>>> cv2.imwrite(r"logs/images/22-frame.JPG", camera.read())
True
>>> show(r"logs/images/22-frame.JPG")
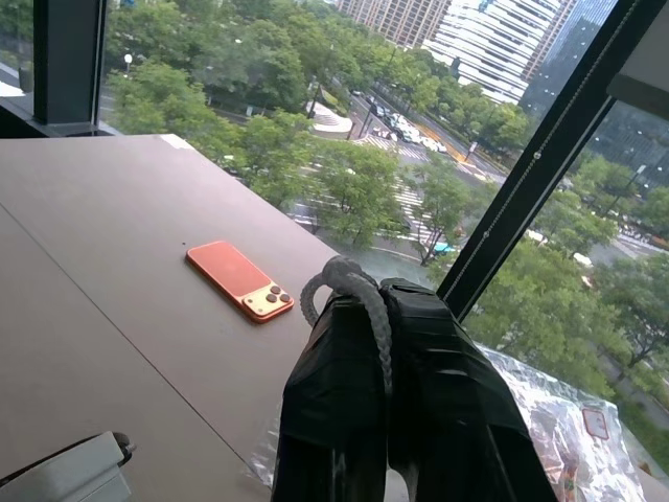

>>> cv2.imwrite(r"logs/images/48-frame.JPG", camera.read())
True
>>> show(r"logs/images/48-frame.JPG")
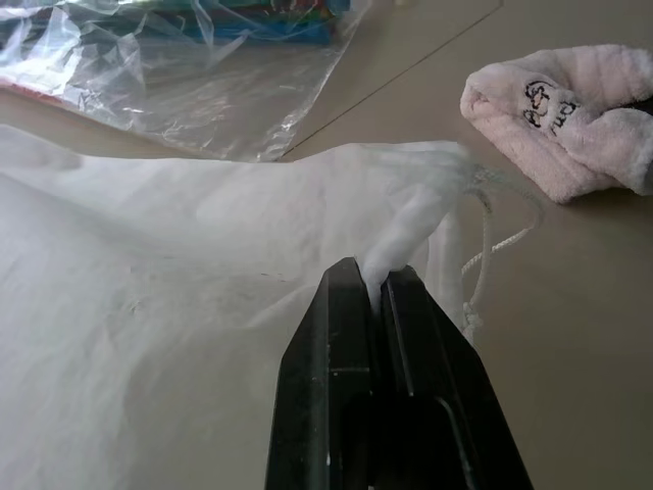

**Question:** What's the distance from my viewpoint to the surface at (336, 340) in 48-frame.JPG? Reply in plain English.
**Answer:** The distance from the camera to the surface at (336, 340) in 48-frame.JPG comes out to 63 millimeters.

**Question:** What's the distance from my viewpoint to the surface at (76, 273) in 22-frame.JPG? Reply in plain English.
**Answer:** Looking through the camera, the surface at (76, 273) in 22-frame.JPG is about 442 millimeters away.

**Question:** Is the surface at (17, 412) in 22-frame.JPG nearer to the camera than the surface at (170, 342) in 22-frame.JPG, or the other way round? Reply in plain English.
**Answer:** In the comparison between the surface at (170, 342) in 22-frame.JPG and the surface at (17, 412) in 22-frame.JPG, the closer to the camera is the surface at (17, 412) in 22-frame.JPG.

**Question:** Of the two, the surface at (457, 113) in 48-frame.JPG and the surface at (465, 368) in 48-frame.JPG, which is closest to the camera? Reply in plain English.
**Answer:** For the surface at (457, 113) in 48-frame.JPG versus the surface at (465, 368) in 48-frame.JPG, closer to the camera is the surface at (465, 368) in 48-frame.JPG.

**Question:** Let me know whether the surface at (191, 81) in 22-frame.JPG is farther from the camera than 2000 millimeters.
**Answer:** nope

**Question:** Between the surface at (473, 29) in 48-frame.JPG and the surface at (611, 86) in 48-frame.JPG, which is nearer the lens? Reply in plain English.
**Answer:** Comparing how far the surface at (611, 86) in 48-frame.JPG and the surface at (473, 29) in 48-frame.JPG are from the camera, the nearer is the surface at (611, 86) in 48-frame.JPG.

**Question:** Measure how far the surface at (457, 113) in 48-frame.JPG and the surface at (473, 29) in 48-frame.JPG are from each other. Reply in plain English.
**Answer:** Measured in 3D, the distance from the surface at (457, 113) in 48-frame.JPG to the surface at (473, 29) in 48-frame.JPG is 135 millimeters.

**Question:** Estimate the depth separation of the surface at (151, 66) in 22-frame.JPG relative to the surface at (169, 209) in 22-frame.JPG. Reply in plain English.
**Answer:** The difference in camera distance, the surface at (151, 66) in 22-frame.JPG minus the surface at (169, 209) in 22-frame.JPG, is 523 millimeters.

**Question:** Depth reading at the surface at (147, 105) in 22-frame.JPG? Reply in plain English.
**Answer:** The surface at (147, 105) in 22-frame.JPG sits 1193 millimeters from the camera.

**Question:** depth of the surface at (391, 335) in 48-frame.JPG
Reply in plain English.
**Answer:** The surface at (391, 335) in 48-frame.JPG has a depth from the camera of 66 millimeters.

